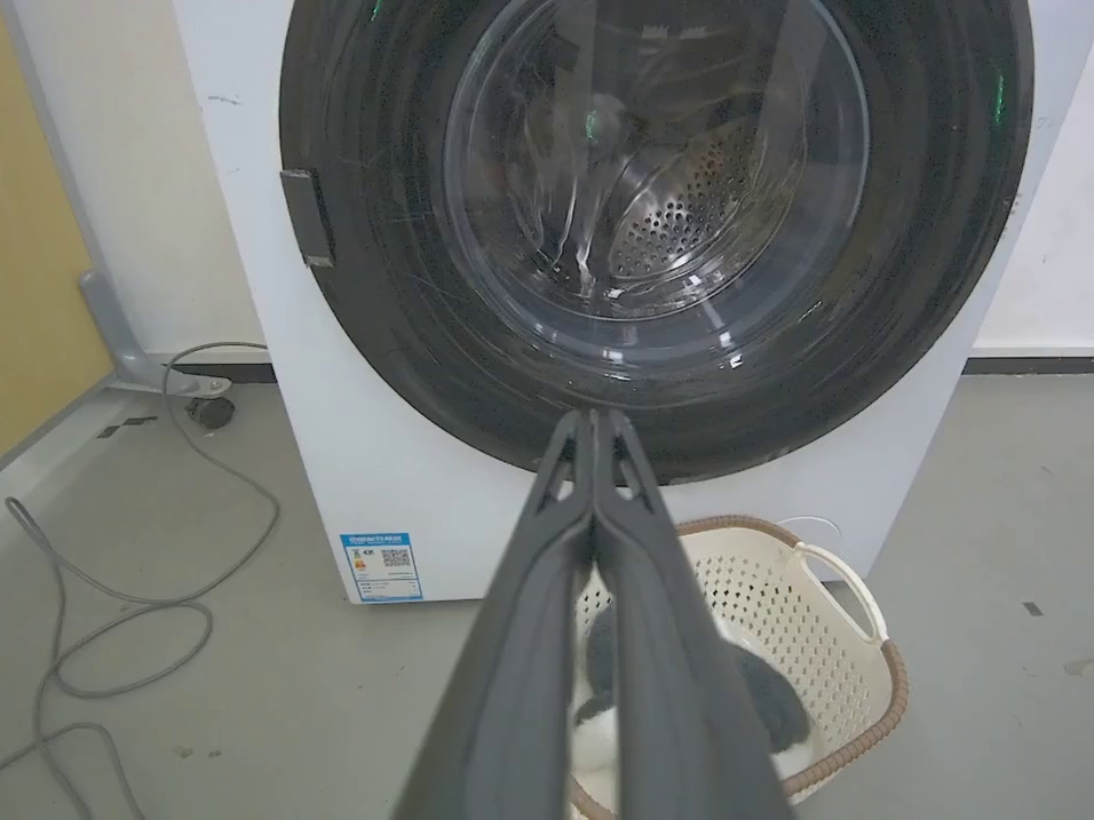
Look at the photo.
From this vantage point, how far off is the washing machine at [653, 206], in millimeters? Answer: 465
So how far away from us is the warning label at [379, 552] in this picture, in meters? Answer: 0.584
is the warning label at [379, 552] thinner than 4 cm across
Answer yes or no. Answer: no
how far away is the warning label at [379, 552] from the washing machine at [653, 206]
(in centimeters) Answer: 44.2
